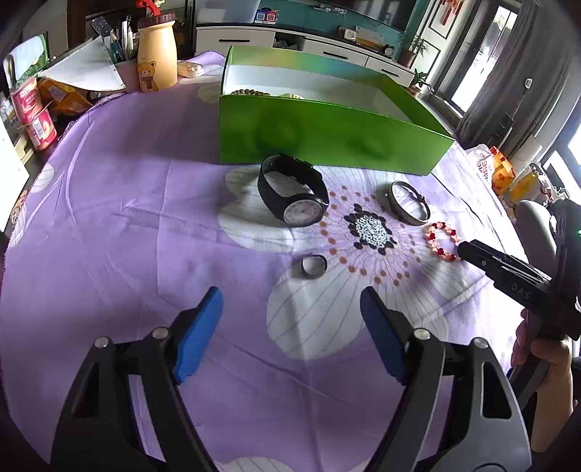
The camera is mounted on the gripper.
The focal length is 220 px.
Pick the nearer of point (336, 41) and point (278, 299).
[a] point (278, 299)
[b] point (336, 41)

a

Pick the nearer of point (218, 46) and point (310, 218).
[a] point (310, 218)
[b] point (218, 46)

a

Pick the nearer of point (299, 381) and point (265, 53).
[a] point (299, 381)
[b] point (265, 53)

a

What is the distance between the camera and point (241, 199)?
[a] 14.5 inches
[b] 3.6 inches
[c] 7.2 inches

c

